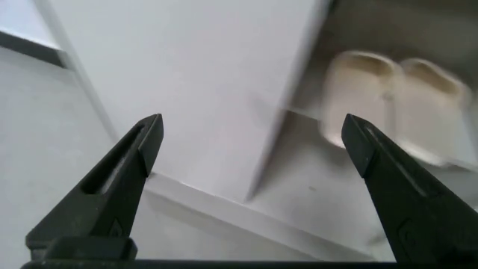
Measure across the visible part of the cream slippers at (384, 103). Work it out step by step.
Actual size ≈ 21.0 cm
Endpoints: (323, 91), (466, 119)
Size in the image = √((466 − 323)² + (119 − 91)²) = 146 px
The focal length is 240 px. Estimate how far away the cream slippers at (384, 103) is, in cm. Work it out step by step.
Depth = focal length × actual size ÷ size in the image = 240 × 21.0 ÷ 146 = 34.5 cm
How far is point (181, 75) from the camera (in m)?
0.27
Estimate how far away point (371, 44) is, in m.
0.44
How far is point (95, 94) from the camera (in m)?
0.36
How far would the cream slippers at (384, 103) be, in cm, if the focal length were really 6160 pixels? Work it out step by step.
Depth = focal length × actual size ÷ size in the image = 6160 × 21.0 ÷ 146 = 886.0 cm
